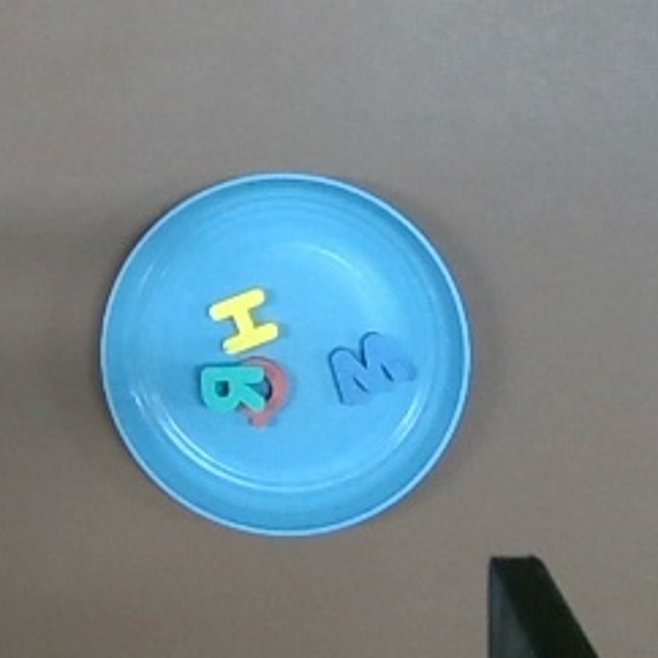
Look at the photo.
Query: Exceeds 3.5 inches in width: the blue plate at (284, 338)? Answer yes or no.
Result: yes
